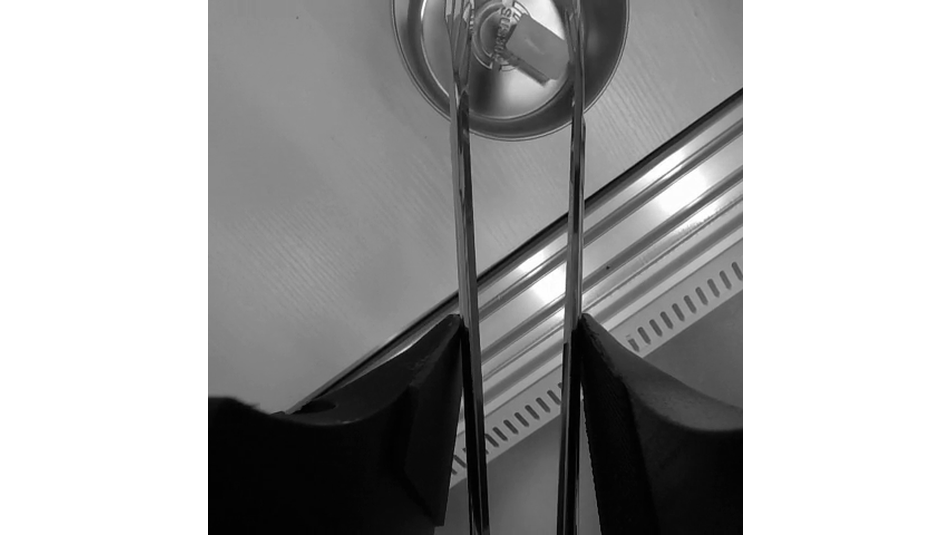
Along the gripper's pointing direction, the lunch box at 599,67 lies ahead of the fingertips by 6.4 inches.
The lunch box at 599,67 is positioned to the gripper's right.
